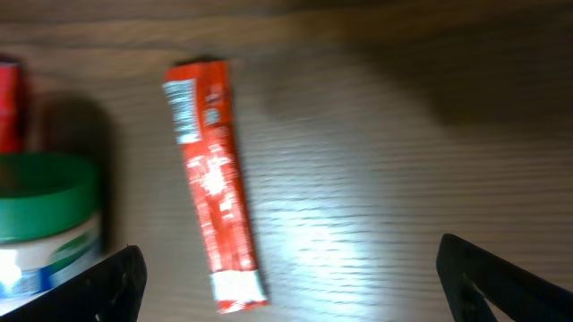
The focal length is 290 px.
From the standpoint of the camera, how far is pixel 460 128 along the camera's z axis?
13.6 cm

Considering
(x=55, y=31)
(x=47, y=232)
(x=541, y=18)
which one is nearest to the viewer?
(x=541, y=18)

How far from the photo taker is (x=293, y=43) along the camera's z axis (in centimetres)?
14.2

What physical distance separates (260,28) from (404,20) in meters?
0.07

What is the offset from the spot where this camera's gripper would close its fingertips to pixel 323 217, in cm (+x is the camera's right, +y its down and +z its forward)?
(2.3, -0.2, 6.9)

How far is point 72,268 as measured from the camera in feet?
0.52

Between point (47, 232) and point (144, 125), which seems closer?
point (47, 232)

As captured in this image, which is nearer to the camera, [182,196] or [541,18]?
[541,18]

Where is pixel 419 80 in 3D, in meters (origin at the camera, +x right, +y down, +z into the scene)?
(0.063, -0.037, 0.134)

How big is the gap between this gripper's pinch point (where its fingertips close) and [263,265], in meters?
0.09

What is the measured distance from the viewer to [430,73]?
0.13 meters

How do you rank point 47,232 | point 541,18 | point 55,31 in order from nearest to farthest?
point 541,18 → point 47,232 → point 55,31

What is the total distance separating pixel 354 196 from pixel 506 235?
7.7cm

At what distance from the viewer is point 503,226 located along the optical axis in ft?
0.47

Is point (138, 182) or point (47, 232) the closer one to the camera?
point (47, 232)

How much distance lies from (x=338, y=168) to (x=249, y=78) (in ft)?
0.22

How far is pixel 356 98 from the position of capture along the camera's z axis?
0.14 m

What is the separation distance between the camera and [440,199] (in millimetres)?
147

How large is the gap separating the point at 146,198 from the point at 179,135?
5.1 cm

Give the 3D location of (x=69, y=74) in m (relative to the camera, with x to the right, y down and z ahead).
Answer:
(-0.130, -0.052, 0.175)

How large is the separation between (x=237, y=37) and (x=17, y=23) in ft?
0.46

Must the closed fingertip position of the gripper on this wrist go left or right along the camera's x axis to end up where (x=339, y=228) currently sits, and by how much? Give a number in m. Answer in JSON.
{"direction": "right", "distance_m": 0.032}

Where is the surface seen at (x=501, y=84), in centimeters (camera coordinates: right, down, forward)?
(9.7, -3.3, 12.8)

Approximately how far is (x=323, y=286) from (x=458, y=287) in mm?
104

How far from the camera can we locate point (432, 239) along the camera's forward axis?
15.4 centimetres

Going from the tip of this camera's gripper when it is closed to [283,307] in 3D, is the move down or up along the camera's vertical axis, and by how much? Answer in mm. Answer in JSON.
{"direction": "down", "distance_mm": 61}

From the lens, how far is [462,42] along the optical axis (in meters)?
0.13
